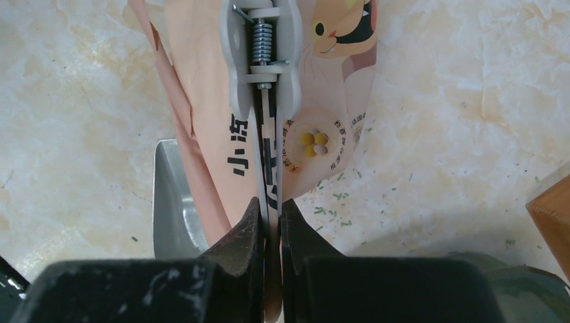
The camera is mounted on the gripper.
1. Which one's nearer, the spot at pixel (247, 169) or the spot at pixel (491, 157)?
the spot at pixel (247, 169)
2. How far does the spot at pixel (245, 180) lie from the point of view of this shot?
15.4 cm
3. Estimate depth: the spot at pixel (486, 165).
28.6 cm
4. How far does the camera sit from the spot at pixel (149, 91)?
24.8 cm
5. Could you check which is nearer to the camera, the spot at pixel (331, 300) or the spot at pixel (286, 14)?
the spot at pixel (331, 300)
6. Give the 3D distance separating the spot at pixel (491, 157) and the spot at pixel (245, 180).
26.1 cm
7. How far is the spot at pixel (286, 14) from the spot at pixel (486, 165)?
28.9 cm
